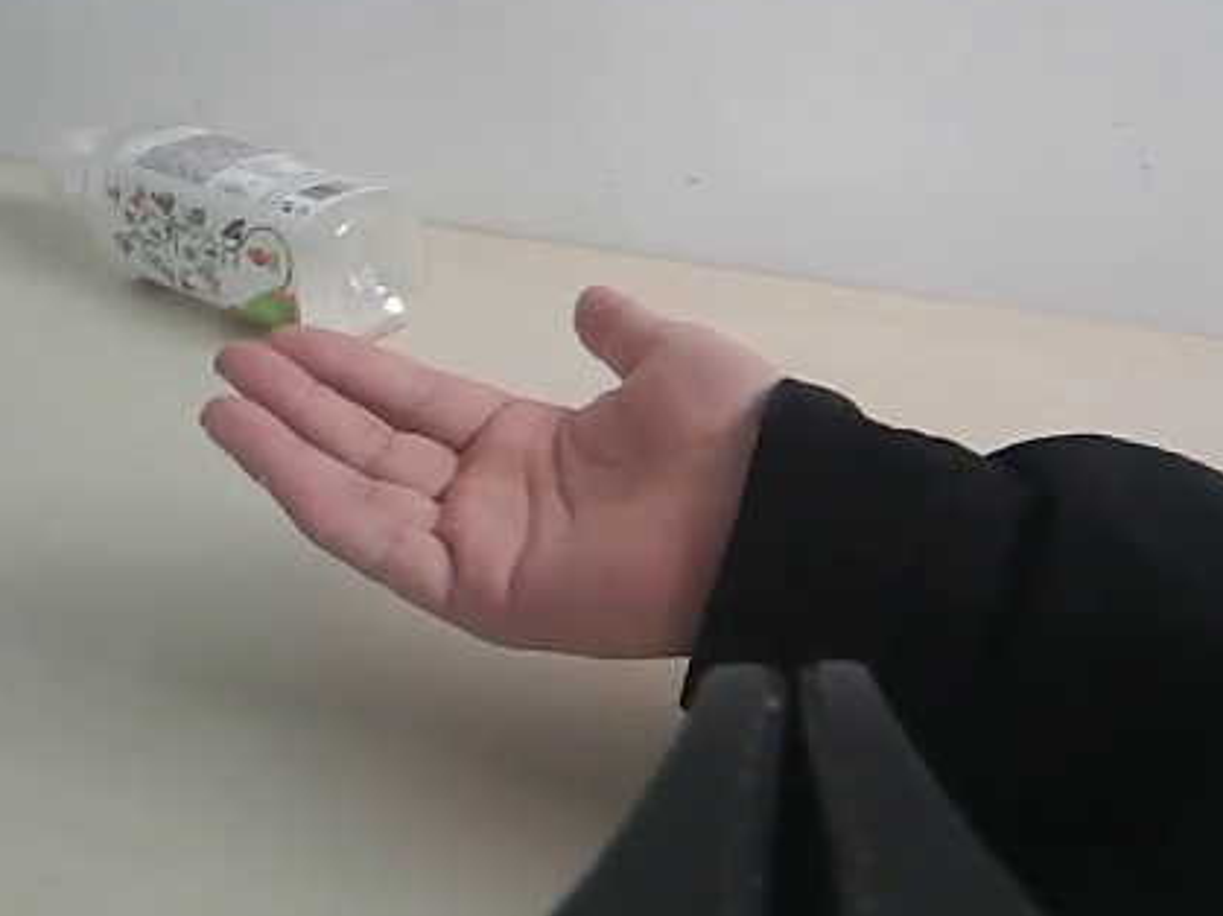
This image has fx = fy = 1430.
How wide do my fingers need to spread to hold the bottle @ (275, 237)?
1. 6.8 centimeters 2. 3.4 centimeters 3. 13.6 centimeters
1. 6.8 centimeters

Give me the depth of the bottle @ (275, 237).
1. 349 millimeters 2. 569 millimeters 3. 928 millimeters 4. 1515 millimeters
2. 569 millimeters

